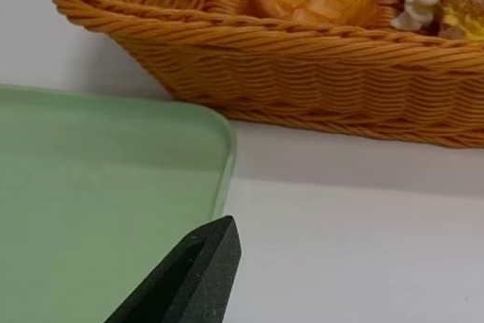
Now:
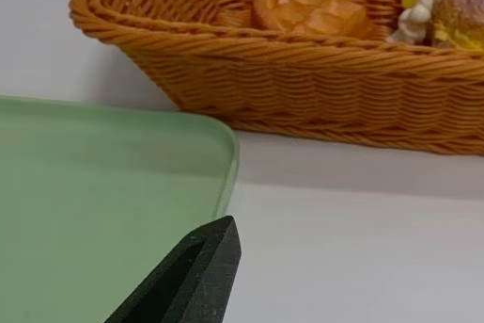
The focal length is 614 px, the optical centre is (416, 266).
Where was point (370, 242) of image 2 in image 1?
[375, 243]
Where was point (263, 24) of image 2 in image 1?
[261, 8]
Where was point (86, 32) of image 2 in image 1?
[71, 18]
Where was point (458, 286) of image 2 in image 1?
[466, 292]
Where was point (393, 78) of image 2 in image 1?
[400, 70]
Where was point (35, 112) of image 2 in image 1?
[19, 100]
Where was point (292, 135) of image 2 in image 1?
[292, 126]
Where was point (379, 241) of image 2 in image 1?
[384, 242]
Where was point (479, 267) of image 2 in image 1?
out of view
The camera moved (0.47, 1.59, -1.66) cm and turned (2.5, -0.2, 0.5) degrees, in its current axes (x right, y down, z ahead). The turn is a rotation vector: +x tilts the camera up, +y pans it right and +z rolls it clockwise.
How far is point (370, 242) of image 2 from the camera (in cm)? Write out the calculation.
Match in image 1: (375, 243)
Lens distortion: small
Corrected for the turn = (375, 243) rotated by (-2.5, 0.2, -0.5) degrees = (377, 270)
Parallax in y = 270 - 242 = 28 px
Pixels from centre = 270 - 266 = 4 px
Depth = (focal length * move down - pixels from centre * move ahead) / parallax = (614 * 1.59 - 4 * (-1.66)) / 28 = (976.26 - (-6.64)) / 28 = 982.9 / 28 = 35.1 cm
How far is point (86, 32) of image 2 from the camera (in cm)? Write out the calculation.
Match in image 1: (71, 18)
Lens distortion: small
Corrected for the turn = (71, 18) rotated by (-2.5, 0.2, -0.5) degrees = (77, 52)
Parallax in y = 52 - 32 = 20 px
Pixels from centre = 52 - 266 = -214 px
Depth = (focal length * move down - pixels from centre * move ahead) / parallax = (614 * 1.59 - (-214) * (-1.66)) / 20 = (976.26 - 355.24) / 20 = 621.02 / 20 = 31.1 cm
